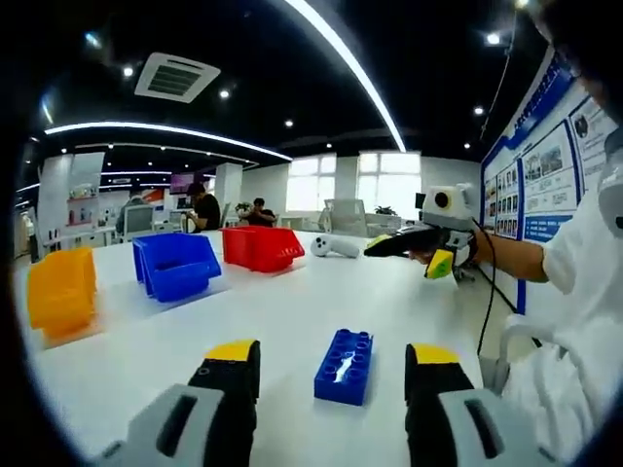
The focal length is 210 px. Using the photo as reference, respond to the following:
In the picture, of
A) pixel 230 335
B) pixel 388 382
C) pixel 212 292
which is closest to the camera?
pixel 388 382

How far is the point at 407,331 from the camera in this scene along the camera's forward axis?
0.657 feet

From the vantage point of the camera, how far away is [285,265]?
418 millimetres

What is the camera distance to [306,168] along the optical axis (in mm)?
5474

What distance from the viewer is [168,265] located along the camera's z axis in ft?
1.009

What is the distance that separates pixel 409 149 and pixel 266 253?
5078mm

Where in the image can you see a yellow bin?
(61, 292)

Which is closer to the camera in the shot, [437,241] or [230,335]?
[230,335]

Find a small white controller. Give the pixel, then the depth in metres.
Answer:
[334, 246], 0.559 metres

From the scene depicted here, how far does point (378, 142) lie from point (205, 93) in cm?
381.0

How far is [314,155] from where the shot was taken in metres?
5.315

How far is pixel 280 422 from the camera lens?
0.088m

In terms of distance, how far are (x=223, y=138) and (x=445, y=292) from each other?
466.0cm

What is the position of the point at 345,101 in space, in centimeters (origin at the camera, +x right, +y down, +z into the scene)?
(32.2, -247.7, 272.5)

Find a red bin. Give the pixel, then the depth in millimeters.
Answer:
[262, 247], 364 millimeters

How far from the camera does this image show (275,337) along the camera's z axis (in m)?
0.182

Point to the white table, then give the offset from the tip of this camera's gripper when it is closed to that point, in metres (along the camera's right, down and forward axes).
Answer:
(292, 311), offset (-0.037, 0.022, 0.114)

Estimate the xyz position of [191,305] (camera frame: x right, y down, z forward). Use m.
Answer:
(-0.173, 0.069, 0.218)

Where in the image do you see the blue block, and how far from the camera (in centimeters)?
(344, 366), 12.1 centimeters

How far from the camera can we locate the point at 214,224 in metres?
2.213

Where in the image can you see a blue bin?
(175, 265)

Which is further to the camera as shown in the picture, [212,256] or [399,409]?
[212,256]

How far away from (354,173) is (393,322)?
17.166ft
